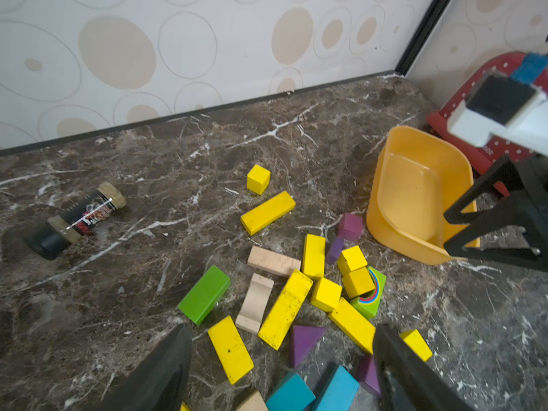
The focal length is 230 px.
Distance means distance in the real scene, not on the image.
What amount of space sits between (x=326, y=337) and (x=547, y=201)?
0.836 feet

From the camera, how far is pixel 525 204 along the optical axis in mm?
161

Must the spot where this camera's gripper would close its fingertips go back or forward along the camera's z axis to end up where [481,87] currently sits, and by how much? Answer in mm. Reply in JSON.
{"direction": "forward", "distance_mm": 67}

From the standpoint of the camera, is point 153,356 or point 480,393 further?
point 480,393

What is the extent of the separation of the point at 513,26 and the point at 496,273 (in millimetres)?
538

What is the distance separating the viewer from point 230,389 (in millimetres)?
264

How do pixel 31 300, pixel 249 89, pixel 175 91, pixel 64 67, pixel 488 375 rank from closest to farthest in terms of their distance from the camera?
pixel 31 300 → pixel 488 375 → pixel 64 67 → pixel 175 91 → pixel 249 89

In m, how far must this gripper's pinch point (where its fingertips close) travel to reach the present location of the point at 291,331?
0.211

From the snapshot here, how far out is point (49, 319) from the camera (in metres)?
0.275

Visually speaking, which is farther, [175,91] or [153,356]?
[175,91]

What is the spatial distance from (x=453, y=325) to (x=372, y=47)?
652 mm

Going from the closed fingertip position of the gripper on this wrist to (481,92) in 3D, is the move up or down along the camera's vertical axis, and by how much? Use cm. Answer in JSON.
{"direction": "up", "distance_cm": 12.8}

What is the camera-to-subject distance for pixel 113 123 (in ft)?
1.479

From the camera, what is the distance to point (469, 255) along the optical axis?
0.211 metres

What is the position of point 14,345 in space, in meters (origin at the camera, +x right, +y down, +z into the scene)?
(-0.281, 0.142, 0.259)

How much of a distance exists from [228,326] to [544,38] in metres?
0.815

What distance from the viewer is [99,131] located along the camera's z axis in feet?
1.430

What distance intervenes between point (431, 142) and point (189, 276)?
49.6 centimetres

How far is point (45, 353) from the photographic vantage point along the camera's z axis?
0.851 feet

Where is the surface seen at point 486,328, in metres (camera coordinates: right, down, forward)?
(0.322, 0.175, 0.337)

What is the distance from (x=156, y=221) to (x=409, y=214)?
0.433 m

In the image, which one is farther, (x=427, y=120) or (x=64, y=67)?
(x=427, y=120)

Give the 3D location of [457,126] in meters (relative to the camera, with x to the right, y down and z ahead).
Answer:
(0.148, -0.060, 0.180)

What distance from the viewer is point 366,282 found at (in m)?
0.317

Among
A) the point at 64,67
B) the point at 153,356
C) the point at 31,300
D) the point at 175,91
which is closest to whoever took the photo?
the point at 153,356

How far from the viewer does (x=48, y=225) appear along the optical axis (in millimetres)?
289

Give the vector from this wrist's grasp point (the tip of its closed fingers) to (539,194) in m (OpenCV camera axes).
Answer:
(0.190, -0.058, 0.065)
